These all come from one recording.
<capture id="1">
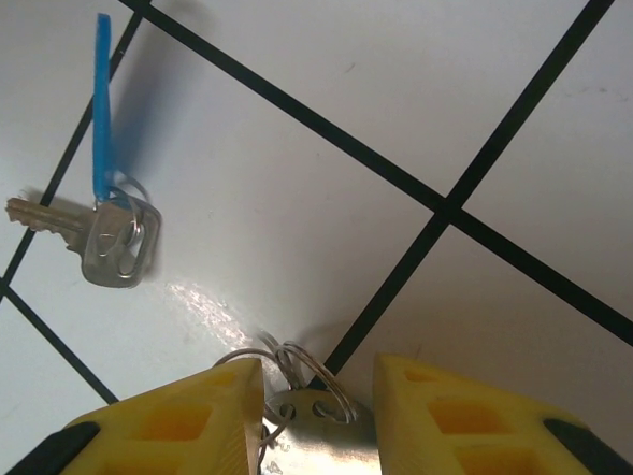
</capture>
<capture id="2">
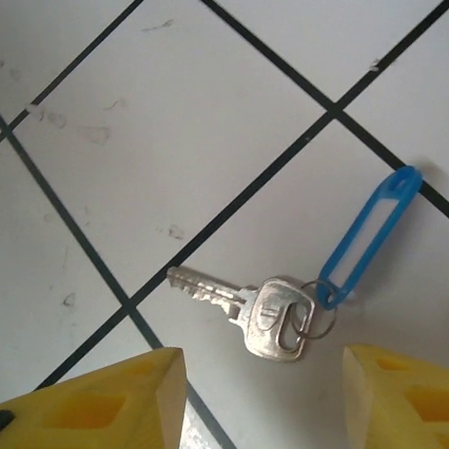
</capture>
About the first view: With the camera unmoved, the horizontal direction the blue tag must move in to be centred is right.
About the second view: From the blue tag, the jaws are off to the left as seen in the photo.
